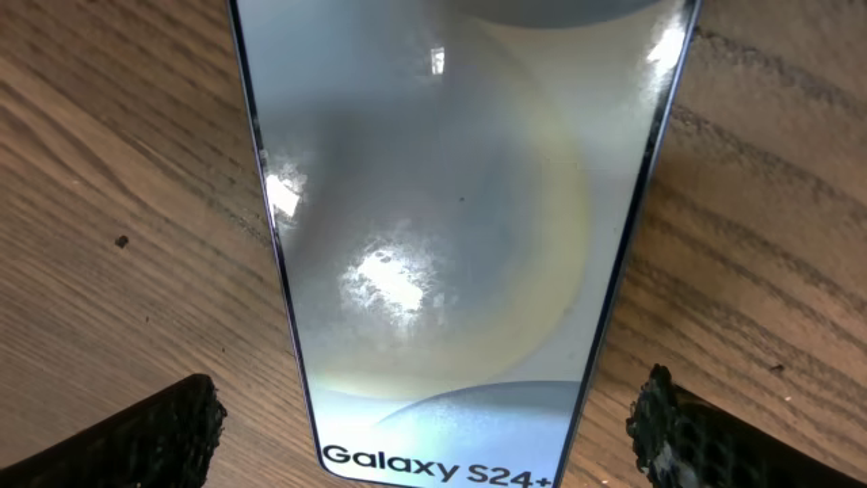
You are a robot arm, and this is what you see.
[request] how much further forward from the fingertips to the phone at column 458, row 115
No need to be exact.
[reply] around 1 cm
